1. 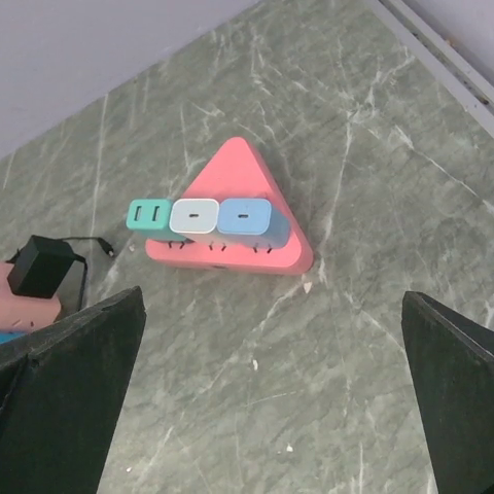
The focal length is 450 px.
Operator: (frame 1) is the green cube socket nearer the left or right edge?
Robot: left
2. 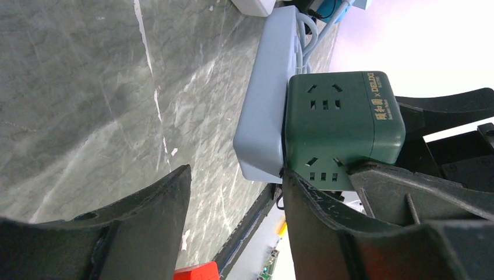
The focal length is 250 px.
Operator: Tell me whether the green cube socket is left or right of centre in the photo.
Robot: right
